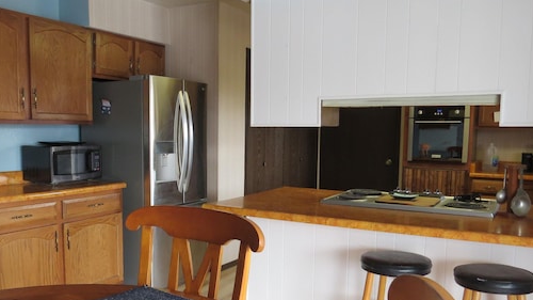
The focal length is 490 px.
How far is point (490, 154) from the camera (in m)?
5.043
